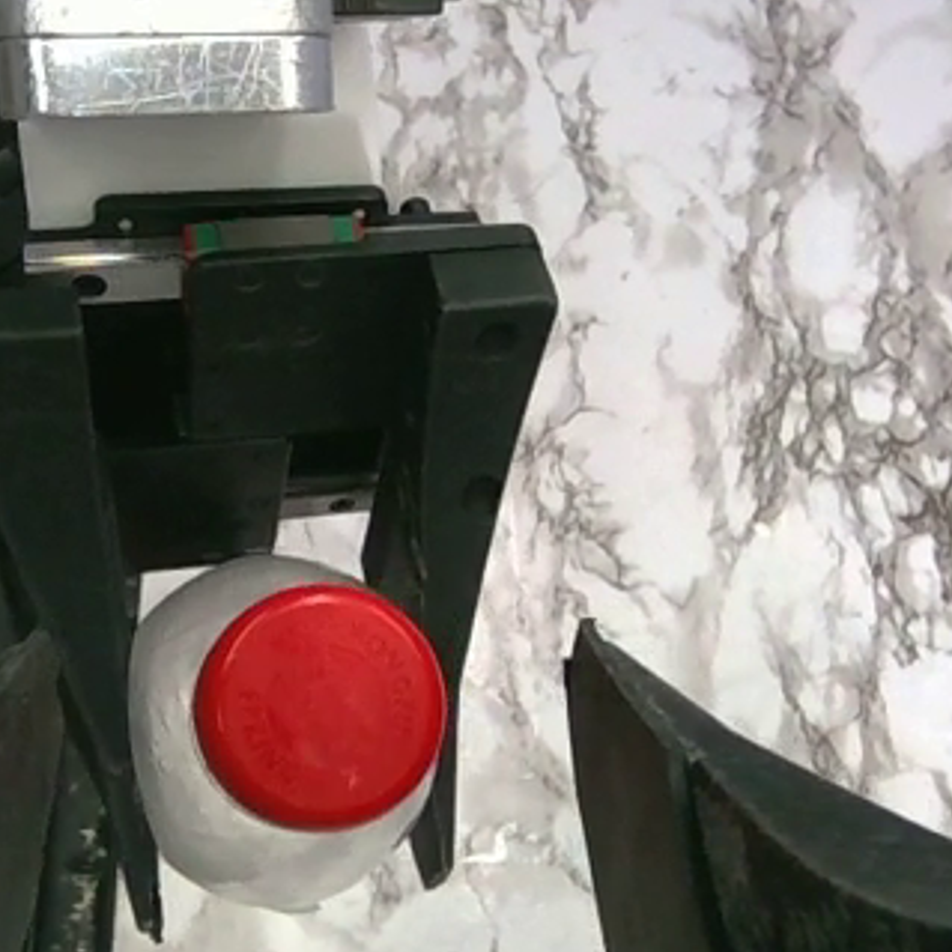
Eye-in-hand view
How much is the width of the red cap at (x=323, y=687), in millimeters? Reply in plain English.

About 31 millimetres, judging by the image.

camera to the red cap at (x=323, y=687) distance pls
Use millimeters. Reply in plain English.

That's 144 millimetres.

